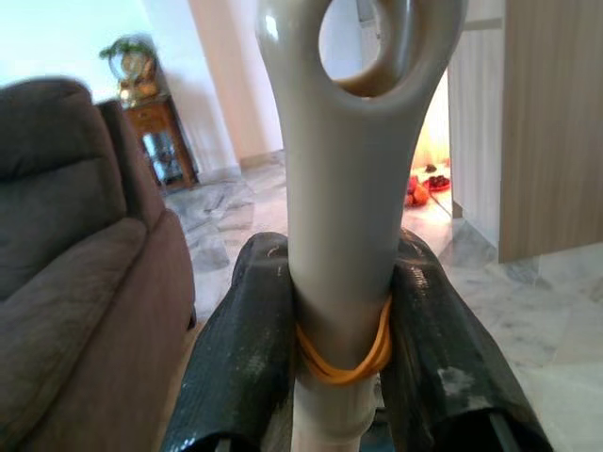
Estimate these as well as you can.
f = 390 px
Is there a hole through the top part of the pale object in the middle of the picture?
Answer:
Yes, there is a hole through its top part.
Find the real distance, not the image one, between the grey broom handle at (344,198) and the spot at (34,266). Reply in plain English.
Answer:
Looks like 106.1 centimeters.
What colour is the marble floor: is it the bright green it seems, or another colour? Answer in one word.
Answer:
White
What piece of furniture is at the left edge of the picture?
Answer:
A padded armchair or sofa
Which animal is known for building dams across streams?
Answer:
The beaver
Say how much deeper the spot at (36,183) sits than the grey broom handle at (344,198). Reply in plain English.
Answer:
That's about 82.4 centimeters.
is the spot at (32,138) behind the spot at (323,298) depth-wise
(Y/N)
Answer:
Y
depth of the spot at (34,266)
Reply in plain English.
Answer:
89.6 centimeters.
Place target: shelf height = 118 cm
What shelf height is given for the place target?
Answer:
The shelf height given is 118 cm.
